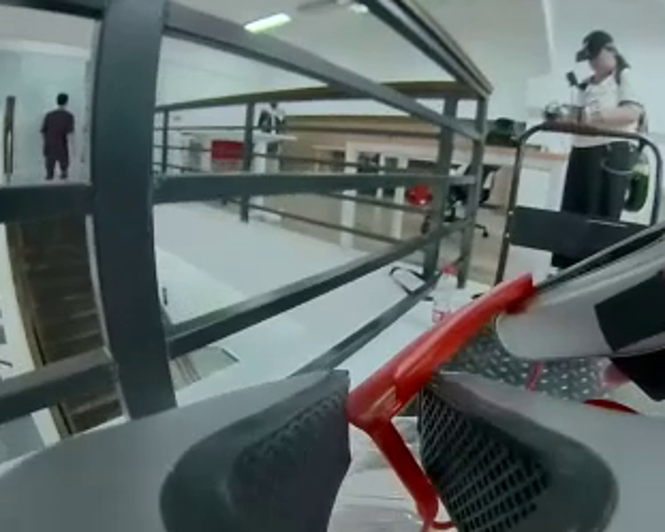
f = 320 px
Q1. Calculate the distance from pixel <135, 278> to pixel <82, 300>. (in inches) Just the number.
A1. 179.0

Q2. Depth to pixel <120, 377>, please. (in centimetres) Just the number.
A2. 31.6

